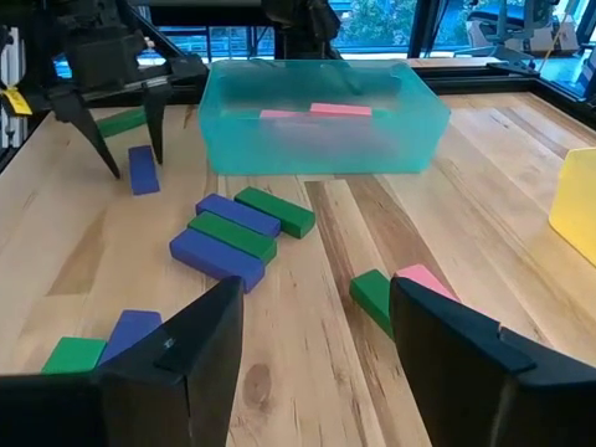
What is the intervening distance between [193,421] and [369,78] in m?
0.532

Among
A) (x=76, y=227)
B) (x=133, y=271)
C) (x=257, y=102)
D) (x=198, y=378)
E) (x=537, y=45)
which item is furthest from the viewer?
(x=537, y=45)

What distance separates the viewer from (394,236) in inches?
14.01

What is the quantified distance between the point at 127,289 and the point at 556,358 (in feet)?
0.940

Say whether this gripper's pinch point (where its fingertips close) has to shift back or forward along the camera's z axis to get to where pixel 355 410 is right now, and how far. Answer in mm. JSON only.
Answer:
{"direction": "forward", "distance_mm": 121}

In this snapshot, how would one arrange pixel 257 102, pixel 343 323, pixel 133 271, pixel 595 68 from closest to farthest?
1. pixel 343 323
2. pixel 133 271
3. pixel 257 102
4. pixel 595 68

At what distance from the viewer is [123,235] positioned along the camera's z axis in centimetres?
34.4

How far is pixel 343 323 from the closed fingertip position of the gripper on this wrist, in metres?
0.179

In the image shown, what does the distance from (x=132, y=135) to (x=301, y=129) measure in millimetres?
232

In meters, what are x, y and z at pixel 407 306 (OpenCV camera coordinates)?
(0.025, 0.019, 0.094)

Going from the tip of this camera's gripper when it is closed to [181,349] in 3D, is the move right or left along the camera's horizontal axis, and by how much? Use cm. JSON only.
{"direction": "left", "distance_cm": 2.7}

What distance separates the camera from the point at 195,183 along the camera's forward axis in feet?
1.354

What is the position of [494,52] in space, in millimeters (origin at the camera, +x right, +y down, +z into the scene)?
(1560, -1356, 3220)

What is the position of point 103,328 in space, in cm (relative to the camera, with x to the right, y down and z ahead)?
(-13.1, 7.1, 26.8)

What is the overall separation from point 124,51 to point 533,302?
0.371 meters

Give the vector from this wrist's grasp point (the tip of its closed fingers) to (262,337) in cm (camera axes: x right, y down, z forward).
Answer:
(-3.2, 5.7, 15.9)

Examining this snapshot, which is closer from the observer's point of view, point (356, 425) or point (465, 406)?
point (465, 406)

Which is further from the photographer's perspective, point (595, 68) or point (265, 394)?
point (595, 68)

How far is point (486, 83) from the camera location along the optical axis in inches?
25.08

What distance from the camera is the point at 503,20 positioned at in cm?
311.4

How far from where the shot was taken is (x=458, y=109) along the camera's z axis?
1.909ft

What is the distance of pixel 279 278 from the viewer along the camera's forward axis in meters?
0.310

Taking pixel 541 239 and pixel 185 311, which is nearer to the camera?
pixel 185 311

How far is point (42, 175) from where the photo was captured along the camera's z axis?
16.30 inches

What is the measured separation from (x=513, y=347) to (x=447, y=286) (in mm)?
255

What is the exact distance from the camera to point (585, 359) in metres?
0.263
